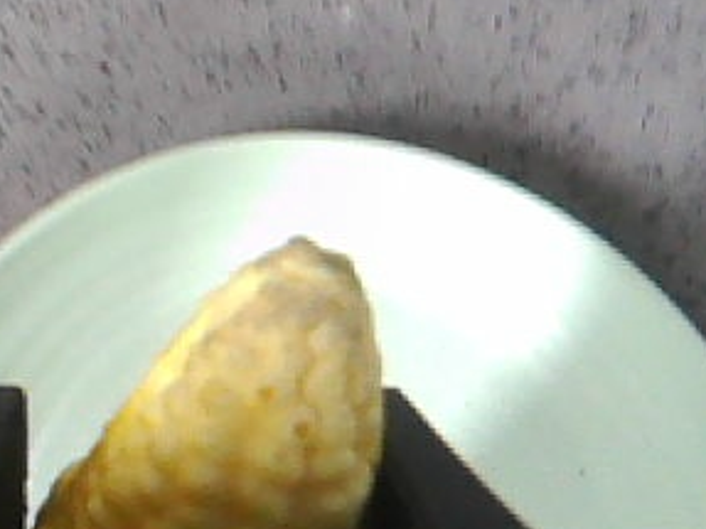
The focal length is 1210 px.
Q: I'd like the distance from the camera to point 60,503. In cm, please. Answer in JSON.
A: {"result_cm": 10.8}
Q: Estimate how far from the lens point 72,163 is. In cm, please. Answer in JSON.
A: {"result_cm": 29.6}
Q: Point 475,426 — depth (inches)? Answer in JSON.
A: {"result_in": 10.7}
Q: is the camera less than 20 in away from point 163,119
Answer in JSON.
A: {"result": true}
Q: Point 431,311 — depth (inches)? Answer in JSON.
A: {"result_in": 10.8}
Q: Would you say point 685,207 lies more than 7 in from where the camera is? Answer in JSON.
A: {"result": true}
